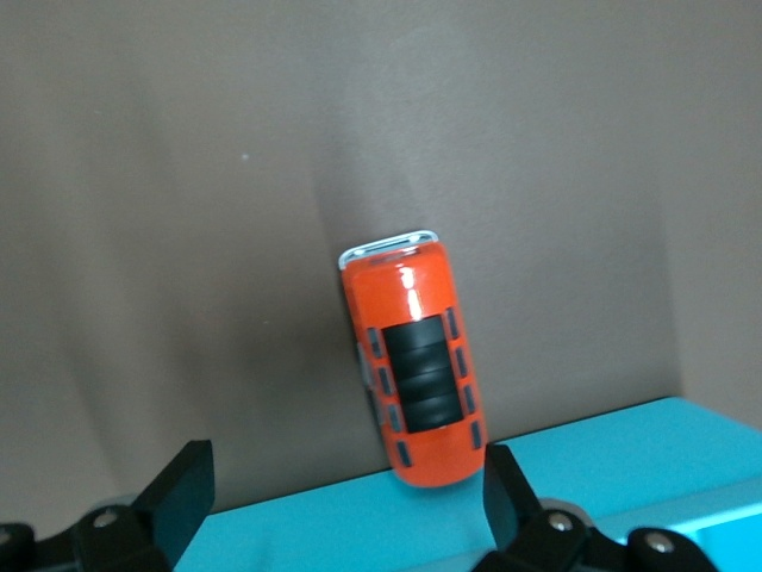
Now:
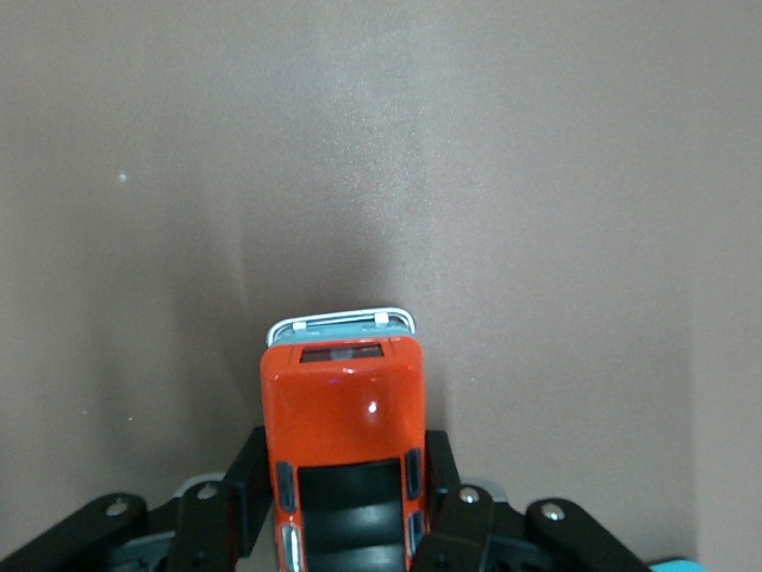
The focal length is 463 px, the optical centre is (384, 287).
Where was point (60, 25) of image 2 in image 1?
[194, 59]
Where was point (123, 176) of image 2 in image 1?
[245, 156]
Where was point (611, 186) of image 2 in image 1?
[591, 121]
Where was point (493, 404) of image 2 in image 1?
[516, 292]
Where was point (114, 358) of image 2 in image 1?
[252, 282]
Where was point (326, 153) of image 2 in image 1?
[379, 122]
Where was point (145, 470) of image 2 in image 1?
[280, 357]
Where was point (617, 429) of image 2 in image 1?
[612, 304]
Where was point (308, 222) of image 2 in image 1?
[372, 173]
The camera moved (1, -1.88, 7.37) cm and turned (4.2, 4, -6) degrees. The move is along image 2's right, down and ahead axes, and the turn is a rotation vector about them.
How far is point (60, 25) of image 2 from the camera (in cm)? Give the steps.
Match in image 1: (194, 59)
Lens distortion: small
With the camera's turn undone = (194, 59) rotated by (-4.2, -4, 6) degrees = (186, 74)
Shift in x = 186 - 60 = 126 px
Pixels from centre = 186 - 384 = -198 px
Depth = (focal length * move right - pixels from centre * move ahead) / shift = (463 * 1 - (-198) * 7.37) / 126 = (463 - (-1459.26)) / 126 = 1922.26 / 126 = 15.3 cm
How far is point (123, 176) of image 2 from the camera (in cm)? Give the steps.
Match in image 1: (245, 156)
Lens distortion: small
With the camera's turn undone = (245, 156) rotated by (-4.2, -4, 6) degrees = (225, 174)
Shift in x = 225 - 123 = 102 px
Pixels from centre = 225 - 384 = -159 px
Depth = (focal length * move right - pixels from centre * move ahead) / shift = (463 * 1 - (-159) * 7.37) / 102 = (463 - (-1171.83)) / 102 = 1634.83 / 102 = 16.0 cm
